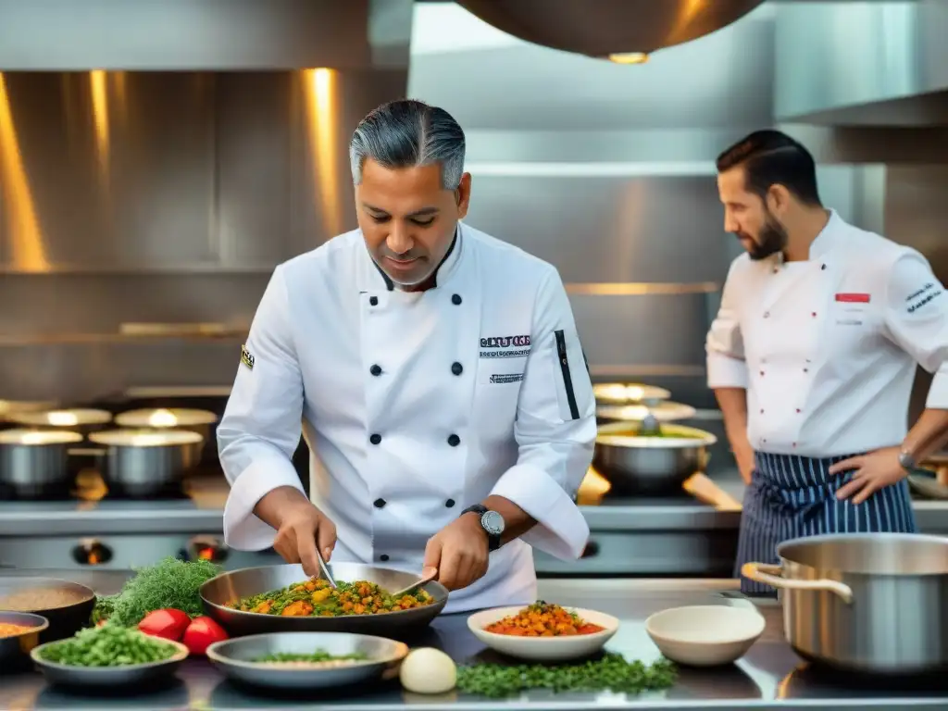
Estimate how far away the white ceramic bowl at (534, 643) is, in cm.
186.8
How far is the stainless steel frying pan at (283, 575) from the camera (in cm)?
196.2
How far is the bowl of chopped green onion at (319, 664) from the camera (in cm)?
176.4
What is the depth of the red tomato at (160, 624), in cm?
194.1
